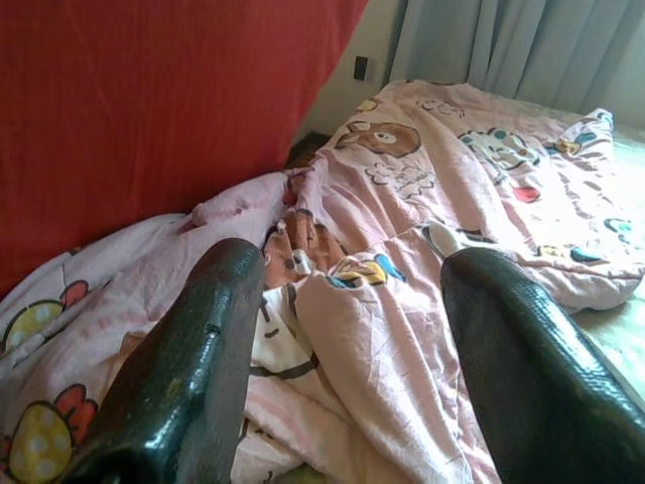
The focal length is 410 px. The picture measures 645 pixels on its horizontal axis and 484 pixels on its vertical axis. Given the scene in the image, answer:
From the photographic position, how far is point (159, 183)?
0.517 m

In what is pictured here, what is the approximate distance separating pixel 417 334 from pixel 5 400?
411 mm

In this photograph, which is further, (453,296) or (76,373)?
(76,373)

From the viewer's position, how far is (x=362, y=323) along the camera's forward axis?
395mm

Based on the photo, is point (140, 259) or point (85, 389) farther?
point (140, 259)

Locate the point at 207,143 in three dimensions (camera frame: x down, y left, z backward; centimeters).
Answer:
(-12.8, 15.3, -53.4)

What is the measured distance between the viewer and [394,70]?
4.571 feet

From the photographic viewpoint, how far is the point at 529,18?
3.943 ft

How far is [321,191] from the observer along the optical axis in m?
0.708

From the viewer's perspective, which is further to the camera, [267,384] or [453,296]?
[267,384]

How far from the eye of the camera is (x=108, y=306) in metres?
0.427

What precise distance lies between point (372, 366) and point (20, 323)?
1.150ft

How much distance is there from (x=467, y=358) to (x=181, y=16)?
0.402 m

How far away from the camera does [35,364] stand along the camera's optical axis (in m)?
0.391

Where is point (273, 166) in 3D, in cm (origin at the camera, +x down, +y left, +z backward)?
(-13.7, 9.2, -75.5)

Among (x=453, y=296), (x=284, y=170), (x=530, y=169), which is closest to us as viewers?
(x=453, y=296)

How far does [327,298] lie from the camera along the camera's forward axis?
41.5 cm

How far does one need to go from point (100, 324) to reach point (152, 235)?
0.486 ft

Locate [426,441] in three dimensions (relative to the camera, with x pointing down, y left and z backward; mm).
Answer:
(176, -91, -351)

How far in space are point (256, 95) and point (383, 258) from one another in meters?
0.281

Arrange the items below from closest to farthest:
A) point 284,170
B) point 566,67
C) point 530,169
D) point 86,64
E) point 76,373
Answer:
point 86,64, point 76,373, point 284,170, point 530,169, point 566,67

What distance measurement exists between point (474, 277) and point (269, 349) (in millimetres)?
354

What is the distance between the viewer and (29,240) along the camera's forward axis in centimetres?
40.7
